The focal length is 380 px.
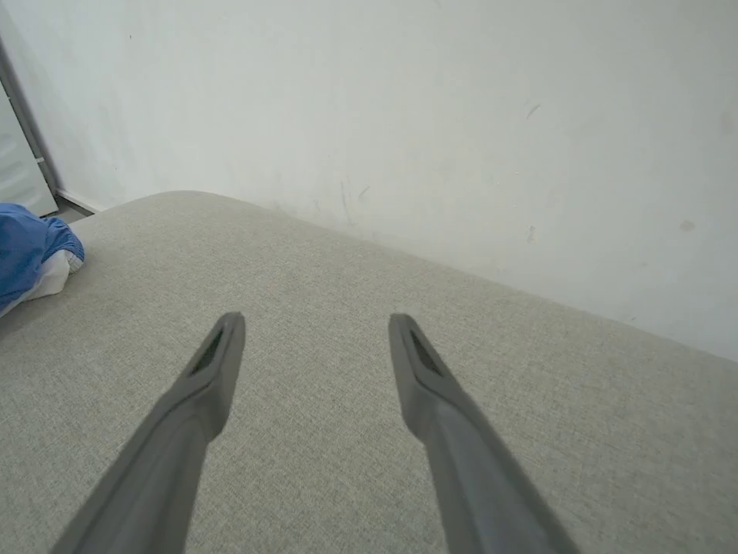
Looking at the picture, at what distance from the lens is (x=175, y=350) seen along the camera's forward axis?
245 millimetres

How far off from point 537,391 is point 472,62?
12.73 inches

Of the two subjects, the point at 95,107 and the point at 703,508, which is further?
the point at 95,107

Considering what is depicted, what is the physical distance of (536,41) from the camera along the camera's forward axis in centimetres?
35.7

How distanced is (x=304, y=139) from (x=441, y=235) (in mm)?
252

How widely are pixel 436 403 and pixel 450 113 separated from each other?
1.360 ft

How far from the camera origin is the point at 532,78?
37.2 cm

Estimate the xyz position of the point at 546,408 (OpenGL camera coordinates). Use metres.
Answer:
(0.099, -0.075, -0.228)

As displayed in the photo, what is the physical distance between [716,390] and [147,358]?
368mm

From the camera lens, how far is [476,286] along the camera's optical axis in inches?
13.78

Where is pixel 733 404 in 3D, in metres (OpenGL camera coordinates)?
(0.219, -0.077, -0.247)

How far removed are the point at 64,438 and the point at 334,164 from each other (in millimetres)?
467

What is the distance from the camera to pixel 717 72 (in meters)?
0.303

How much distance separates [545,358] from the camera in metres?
0.268

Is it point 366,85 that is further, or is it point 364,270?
point 366,85

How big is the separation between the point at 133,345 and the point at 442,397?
0.247 m

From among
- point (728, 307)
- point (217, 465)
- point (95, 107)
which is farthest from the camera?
point (95, 107)

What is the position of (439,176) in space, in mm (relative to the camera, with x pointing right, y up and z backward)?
(84, 121, -475)

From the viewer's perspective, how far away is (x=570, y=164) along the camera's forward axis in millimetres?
392

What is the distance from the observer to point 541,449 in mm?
204

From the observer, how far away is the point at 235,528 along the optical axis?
0.521 feet

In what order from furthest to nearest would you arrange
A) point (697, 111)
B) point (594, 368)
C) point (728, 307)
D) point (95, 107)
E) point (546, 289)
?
point (95, 107) > point (546, 289) > point (728, 307) > point (697, 111) > point (594, 368)
